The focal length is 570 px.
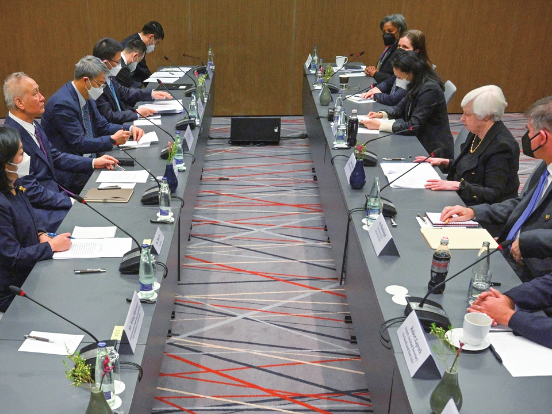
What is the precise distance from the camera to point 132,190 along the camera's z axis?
11.2ft

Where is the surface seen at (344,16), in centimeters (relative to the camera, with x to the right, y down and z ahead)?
(86, -240, 725)

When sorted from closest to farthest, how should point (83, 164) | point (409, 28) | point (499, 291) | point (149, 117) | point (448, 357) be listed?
point (448, 357) → point (499, 291) → point (83, 164) → point (149, 117) → point (409, 28)

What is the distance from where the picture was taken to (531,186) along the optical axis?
3104 millimetres

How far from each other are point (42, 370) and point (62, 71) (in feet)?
20.0

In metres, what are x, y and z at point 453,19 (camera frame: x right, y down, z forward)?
(2.27, -2.40, 7.35)

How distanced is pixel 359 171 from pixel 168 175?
1139mm

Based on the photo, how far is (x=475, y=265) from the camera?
2.53m

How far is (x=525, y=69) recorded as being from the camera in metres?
7.72

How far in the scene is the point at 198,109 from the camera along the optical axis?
4.98 metres

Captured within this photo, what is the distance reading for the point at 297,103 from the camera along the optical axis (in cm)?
761

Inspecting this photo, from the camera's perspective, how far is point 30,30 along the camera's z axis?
7.07 m

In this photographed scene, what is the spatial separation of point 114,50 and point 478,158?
304cm

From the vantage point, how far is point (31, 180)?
336cm

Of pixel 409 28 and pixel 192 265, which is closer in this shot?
pixel 192 265

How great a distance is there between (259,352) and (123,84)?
3.28 meters

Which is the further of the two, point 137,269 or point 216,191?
point 216,191

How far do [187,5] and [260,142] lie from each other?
2024mm

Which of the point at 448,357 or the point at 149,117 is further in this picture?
the point at 149,117

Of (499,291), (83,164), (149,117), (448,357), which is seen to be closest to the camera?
(448,357)

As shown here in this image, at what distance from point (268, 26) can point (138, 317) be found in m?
5.71

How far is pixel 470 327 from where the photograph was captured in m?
2.06

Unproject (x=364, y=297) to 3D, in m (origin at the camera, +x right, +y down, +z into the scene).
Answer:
(0.44, 0.45, 2.85)
